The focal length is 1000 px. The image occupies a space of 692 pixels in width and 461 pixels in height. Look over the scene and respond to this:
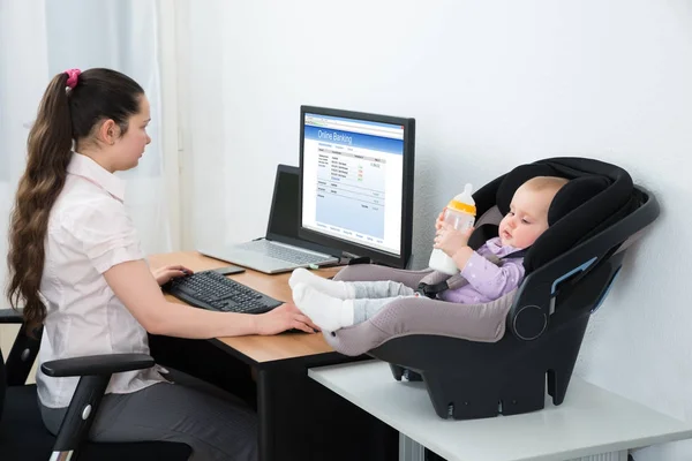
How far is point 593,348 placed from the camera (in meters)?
1.92

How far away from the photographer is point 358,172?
7.73ft

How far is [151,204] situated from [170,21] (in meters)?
0.66

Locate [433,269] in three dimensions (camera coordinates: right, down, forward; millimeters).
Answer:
(165, 73, 1895)

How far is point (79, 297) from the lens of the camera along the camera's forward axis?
201cm

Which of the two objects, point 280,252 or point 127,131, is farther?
point 280,252

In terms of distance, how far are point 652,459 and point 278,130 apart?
1660 millimetres

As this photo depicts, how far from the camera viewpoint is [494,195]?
195cm

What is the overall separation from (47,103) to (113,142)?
15 cm

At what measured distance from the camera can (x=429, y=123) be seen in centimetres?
238

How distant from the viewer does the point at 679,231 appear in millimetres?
1714

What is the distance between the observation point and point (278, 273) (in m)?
2.51

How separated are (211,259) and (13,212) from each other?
0.72m

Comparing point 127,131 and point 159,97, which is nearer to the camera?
point 127,131

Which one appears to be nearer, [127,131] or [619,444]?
[619,444]

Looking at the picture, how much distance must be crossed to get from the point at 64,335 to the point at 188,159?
5.81 feet

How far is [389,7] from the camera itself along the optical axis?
2506mm

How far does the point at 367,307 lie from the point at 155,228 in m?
2.14

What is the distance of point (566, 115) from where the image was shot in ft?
6.41

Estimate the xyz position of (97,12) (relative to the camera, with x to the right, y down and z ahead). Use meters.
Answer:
(-0.86, -0.76, 3.47)

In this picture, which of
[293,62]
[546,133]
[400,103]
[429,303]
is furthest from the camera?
[293,62]

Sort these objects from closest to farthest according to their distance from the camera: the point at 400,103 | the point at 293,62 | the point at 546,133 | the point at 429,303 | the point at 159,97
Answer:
the point at 429,303
the point at 546,133
the point at 400,103
the point at 293,62
the point at 159,97

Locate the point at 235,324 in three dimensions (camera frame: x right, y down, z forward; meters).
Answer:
(-0.22, 0.19, 2.01)
